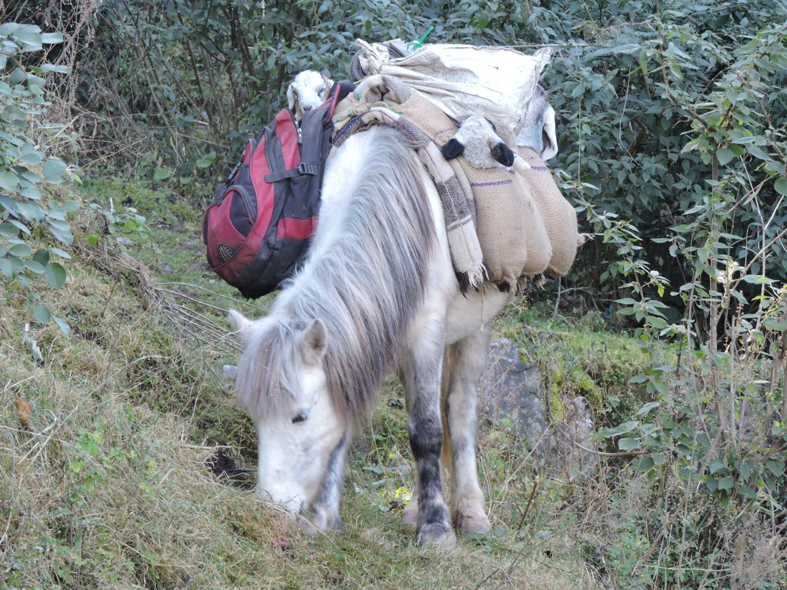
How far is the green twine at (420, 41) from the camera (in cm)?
835.9
